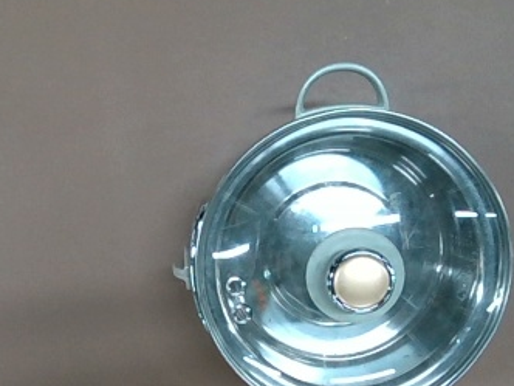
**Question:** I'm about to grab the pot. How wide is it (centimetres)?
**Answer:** 24.4 cm

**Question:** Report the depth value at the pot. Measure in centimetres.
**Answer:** 40.5 cm

